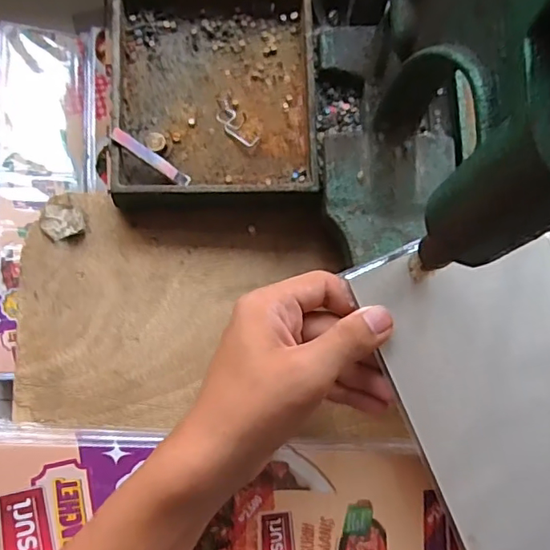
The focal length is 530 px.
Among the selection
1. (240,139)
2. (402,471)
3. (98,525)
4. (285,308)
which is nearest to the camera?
(98,525)

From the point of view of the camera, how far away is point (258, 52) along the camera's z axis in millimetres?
388

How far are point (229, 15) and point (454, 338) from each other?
26.3 centimetres

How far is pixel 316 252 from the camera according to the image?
0.372 m

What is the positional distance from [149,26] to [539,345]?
32.0 centimetres

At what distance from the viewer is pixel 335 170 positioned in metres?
0.349

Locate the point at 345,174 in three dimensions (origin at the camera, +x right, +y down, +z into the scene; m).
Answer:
(0.042, -0.060, 0.349)

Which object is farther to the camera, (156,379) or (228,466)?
(156,379)

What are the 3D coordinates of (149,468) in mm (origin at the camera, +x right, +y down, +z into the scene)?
(-60, 93, 241)

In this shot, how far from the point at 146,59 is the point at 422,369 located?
0.270m

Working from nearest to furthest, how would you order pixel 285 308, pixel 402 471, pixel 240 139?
pixel 285 308, pixel 402 471, pixel 240 139

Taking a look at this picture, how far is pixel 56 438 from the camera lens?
292mm

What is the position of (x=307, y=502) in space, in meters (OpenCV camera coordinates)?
(0.019, 0.133, 0.299)

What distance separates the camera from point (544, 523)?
0.935 ft

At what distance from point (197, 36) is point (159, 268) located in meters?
0.161

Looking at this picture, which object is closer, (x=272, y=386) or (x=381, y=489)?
(x=272, y=386)

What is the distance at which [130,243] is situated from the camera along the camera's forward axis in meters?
0.353

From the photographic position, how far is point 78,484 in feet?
0.921

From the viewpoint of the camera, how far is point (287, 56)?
0.389 metres

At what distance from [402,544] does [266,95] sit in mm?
299

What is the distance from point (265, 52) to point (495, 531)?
330mm

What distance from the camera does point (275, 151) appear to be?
1.211ft

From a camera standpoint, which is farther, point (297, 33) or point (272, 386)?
point (297, 33)
